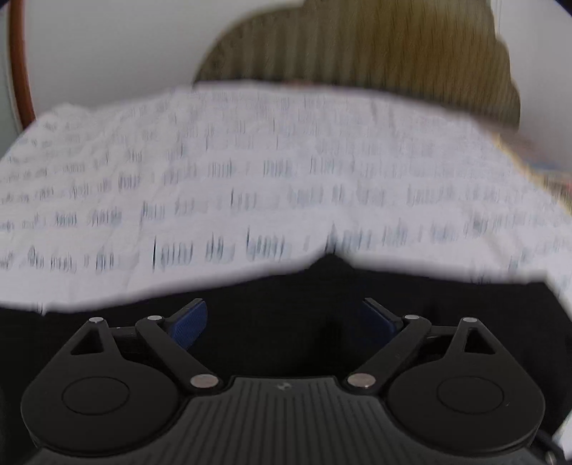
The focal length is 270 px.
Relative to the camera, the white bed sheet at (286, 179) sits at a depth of 12 inches.
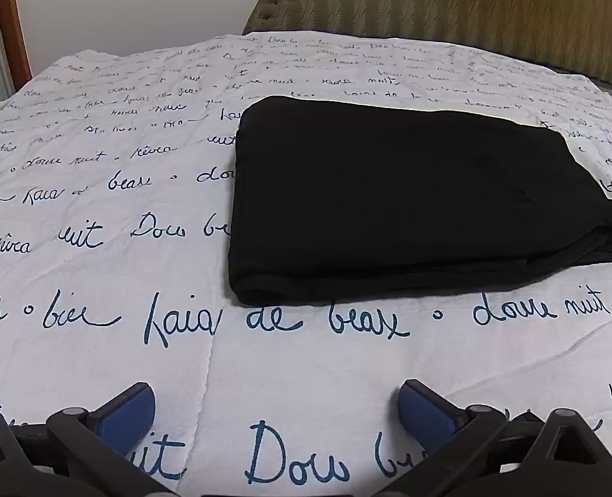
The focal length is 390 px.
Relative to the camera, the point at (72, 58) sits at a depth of 27 inches.
